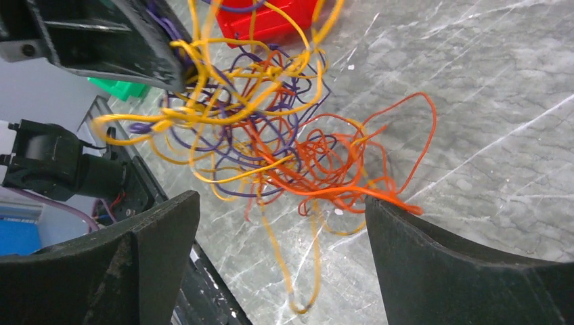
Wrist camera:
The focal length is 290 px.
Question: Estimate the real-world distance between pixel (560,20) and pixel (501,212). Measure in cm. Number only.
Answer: 14.1

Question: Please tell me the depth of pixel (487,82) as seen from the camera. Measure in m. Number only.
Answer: 0.217

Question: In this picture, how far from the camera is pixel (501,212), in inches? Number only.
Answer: 7.5

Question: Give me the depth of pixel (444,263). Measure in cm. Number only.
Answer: 7.1

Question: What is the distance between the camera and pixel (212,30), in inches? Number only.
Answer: 18.1

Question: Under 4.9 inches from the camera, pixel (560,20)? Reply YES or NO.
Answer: NO

